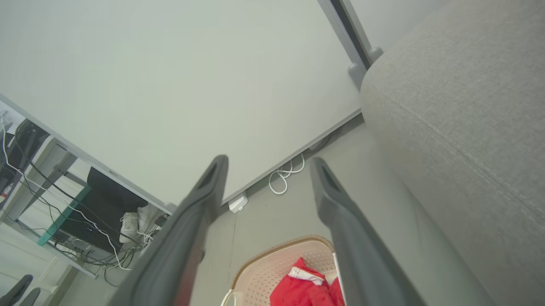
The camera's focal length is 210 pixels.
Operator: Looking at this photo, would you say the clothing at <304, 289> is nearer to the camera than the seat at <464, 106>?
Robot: No.
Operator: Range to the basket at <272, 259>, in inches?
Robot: 20.4 inches.
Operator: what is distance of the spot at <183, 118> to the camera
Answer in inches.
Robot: 28.8 inches.
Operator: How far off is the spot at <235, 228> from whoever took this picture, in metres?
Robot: 0.905 metres.
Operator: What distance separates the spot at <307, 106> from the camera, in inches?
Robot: 29.4 inches.
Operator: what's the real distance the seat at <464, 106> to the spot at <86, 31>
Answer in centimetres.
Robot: 85.9 centimetres.
